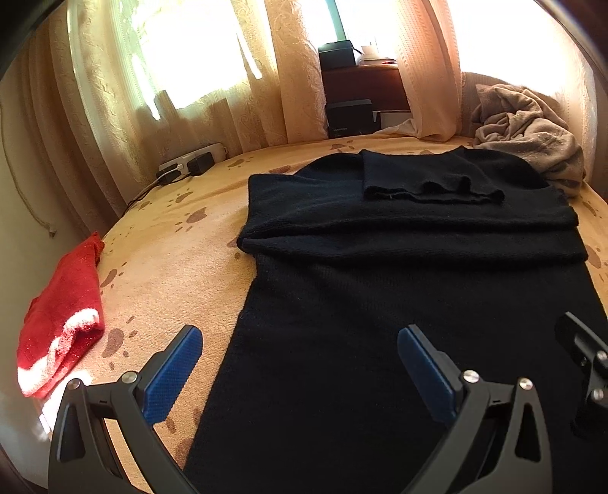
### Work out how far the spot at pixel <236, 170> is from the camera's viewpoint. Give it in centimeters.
The camera is 45.5 cm from the spot at pixel <236, 170>.

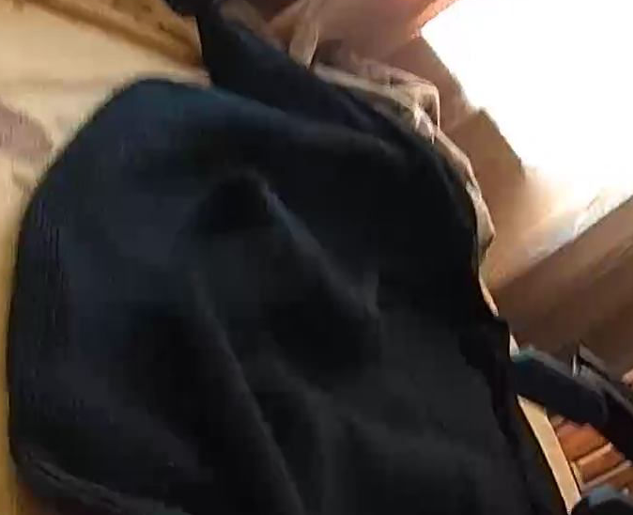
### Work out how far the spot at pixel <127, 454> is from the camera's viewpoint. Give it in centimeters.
The camera is 13.8 cm from the spot at pixel <127, 454>.

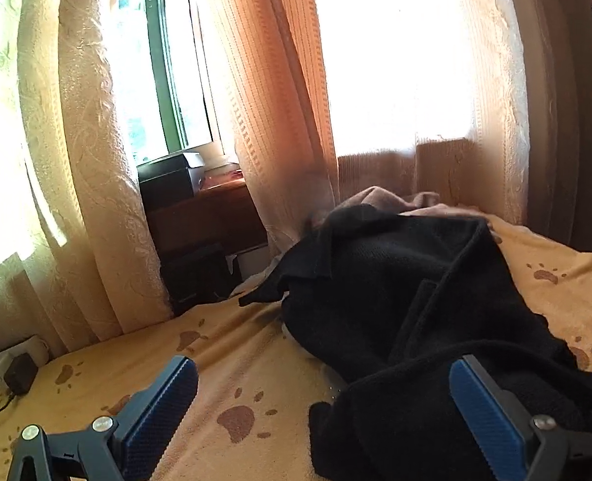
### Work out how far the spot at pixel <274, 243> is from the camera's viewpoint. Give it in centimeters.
The camera is 45.8 cm from the spot at pixel <274, 243>.

